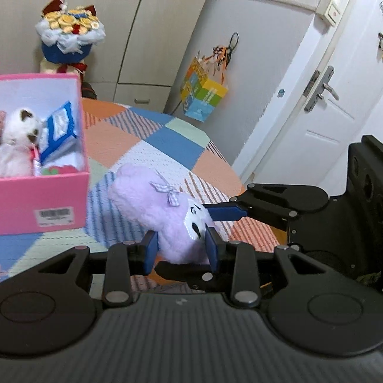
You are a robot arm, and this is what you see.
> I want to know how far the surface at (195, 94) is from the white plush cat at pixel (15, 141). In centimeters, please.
about 72.7 centimeters
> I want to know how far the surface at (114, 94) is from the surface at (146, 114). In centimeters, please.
about 62.2 centimeters
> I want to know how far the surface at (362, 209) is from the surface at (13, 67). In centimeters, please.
about 116.9 centimeters
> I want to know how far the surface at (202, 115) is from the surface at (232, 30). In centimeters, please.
about 44.3 centimeters
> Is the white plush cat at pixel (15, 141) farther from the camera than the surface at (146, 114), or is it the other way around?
the surface at (146, 114)
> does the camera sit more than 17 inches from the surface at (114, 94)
yes
